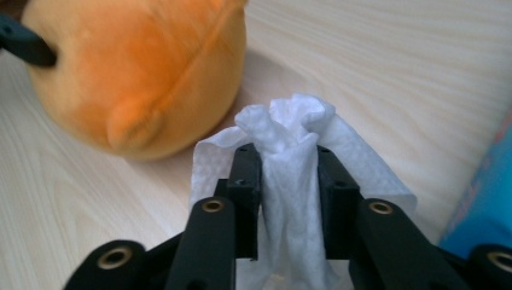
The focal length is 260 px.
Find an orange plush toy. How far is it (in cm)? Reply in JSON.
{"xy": [132, 73], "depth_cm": 13.0}
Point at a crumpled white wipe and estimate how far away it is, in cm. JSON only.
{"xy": [290, 119], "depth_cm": 10.0}
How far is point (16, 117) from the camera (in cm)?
24.7
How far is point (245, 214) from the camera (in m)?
0.072
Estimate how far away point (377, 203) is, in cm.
6.8
